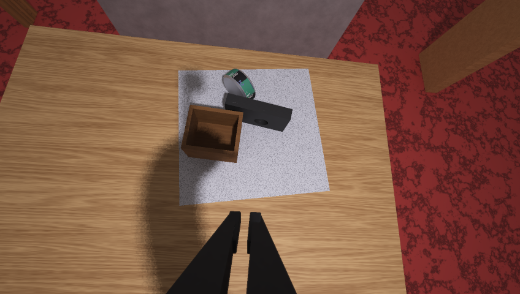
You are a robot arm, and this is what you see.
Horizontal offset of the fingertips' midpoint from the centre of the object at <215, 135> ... 17 cm
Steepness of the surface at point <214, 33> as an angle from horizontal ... 90°
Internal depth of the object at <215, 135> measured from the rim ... 7 cm
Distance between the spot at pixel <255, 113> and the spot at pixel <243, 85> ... 7 cm
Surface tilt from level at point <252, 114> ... 90°
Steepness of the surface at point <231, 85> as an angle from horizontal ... 90°
